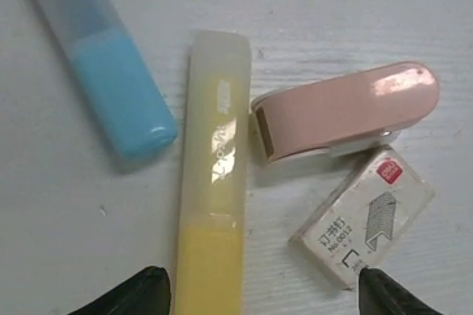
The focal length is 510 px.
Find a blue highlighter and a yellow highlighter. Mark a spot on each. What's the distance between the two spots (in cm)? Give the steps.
Blue highlighter: pixel (125, 97), depth ~ 18.0 cm
Yellow highlighter: pixel (211, 228), depth ~ 18.4 cm
Gap in the image plane ~ 5.6 cm
Depth gap = 18.4 - 18.0 = 0.4 cm
Straight-line distance = sqrt(gap in the image plane**2 + depth gap**2) = sqrt(5.6**2 + 0.4**2) = 5.6 cm
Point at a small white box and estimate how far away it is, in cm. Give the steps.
Position in the image: (350, 233)
Edges: (321, 265), (410, 169)
Size in the image = sqrt((410 - 321)**2 + (265 - 169)**2) = 131 px
Physical size ~ 5.4 cm
Depth = focal length * physical size / size in the image = 510 * 5.4 / 131 = 21.0 cm
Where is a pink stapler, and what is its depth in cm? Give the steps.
Position in the image: (347, 114)
Edges: (260, 134), (438, 93)
Size in the image = sqrt((438 - 260)**2 + (134 - 93)**2) = 183 px
Physical size ~ 6.6 cm
Depth = focal length * physical size / size in the image = 510 * 6.6 / 183 = 18.4 cm
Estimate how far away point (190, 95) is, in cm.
19.3
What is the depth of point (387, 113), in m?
0.180
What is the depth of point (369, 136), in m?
0.189
